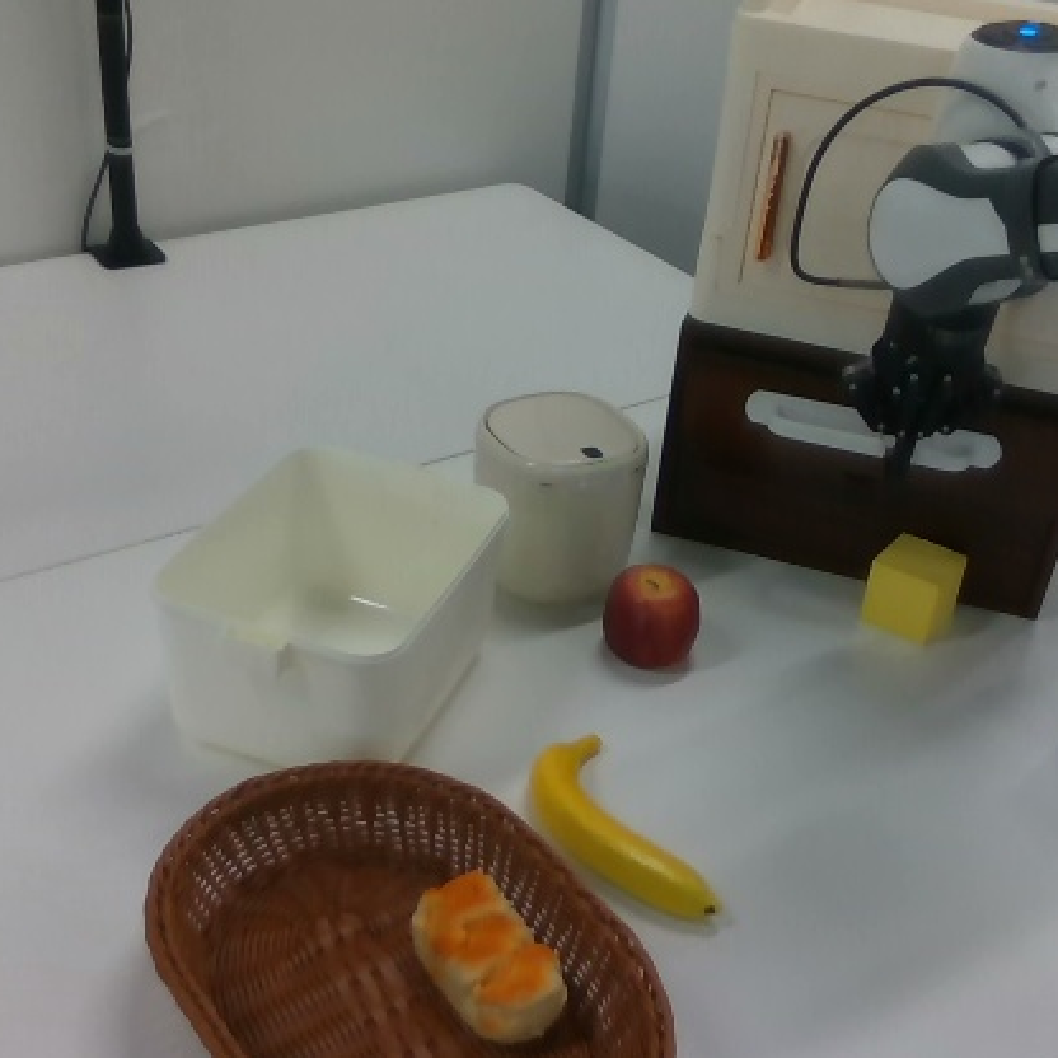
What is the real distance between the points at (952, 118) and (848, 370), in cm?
21.8
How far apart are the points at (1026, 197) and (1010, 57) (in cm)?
16.2
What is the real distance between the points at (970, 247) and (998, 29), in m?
0.187
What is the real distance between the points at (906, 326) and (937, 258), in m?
0.202
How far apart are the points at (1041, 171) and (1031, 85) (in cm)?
15.2
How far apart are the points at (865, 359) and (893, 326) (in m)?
0.042
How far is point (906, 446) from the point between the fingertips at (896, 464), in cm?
2.8
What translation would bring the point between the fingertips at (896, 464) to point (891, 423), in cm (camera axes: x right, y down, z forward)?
-1.2, -2.9, -3.8
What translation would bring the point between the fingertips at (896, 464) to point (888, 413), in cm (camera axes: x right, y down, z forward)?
-1.5, -3.6, -4.0
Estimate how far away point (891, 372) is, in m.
1.151
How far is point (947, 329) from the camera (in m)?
1.095
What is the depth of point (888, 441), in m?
1.203
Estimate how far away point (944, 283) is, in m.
0.918
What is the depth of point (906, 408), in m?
1.168
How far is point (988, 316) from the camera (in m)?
1.095
